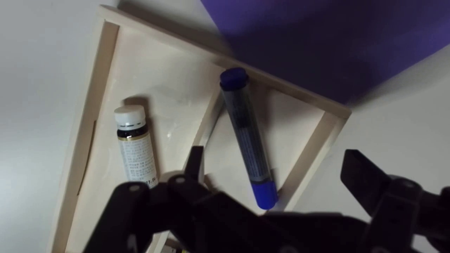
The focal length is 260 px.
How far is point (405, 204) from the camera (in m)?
0.09
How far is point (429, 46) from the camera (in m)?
0.19
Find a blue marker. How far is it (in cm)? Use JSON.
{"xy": [248, 137], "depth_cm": 17.8}
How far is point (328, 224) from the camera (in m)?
0.09
